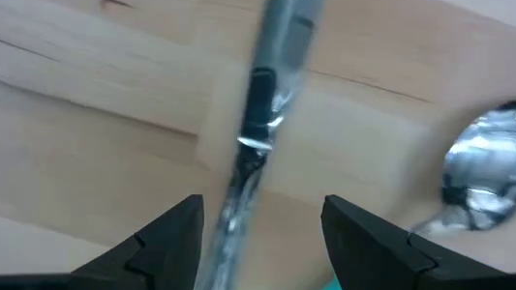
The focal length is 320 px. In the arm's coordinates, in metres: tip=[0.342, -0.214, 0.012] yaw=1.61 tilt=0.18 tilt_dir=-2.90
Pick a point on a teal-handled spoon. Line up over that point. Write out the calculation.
Teal-handled spoon: at (491, 164)
Going straight down, the gripper lands at: (267, 193)
Offset right in the picture ≈ 0.089 m
Offset up in the picture ≈ 0.014 m
Picture right, in the arm's axes = (cos(yaw), sin(yaw)) = (cos(1.61), sin(1.61)) = (-0.039, 0.999)
Picture up, in the arm's axes = (-sin(yaw), cos(yaw)) = (-0.999, -0.039)
Move = offset right × picture right + offset up × picture up = 0.089 × (-0.039, 0.999) + 0.014 × (-0.999, -0.039) = (-0.017, 0.088) m
Goal = tip + move = (0.342, -0.214) + (-0.017, 0.088) = (0.325, -0.126) m
Length of the move = √((-0.017)² + 0.088²) = 0.090 m
Lined up to begin with (within 0.02 m)? 0.090 ≥ 0.02, so no
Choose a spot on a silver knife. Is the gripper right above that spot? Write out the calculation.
Silver knife: at (260, 139)
Going straight down, the gripper lands at: (267, 193)
Offset right in the picture ≈ -0.003 m
Offset up in the picture ≈ 0.023 m
Picture right, in the arm's axes = (cos(yaw), sin(yaw)) = (cos(1.61), sin(1.61)) = (-0.039, 0.999)
Picture up, in the arm's axes = (-sin(yaw), cos(yaw)) = (-0.999, -0.039)
Move = offset right × picture right + offset up × picture up = -0.003 × (-0.039, 0.999) + 0.023 × (-0.999, -0.039) = (-0.023, -0.004) m
Goal = tip + move = (0.342, -0.214) + (-0.023, -0.004) = (0.319, -0.218) m
Length of the move = √((-0.023)² + (-0.004)²) = 0.023 m
Lined up (within 0.02 m)? 0.023 ≥ 0.02, so no
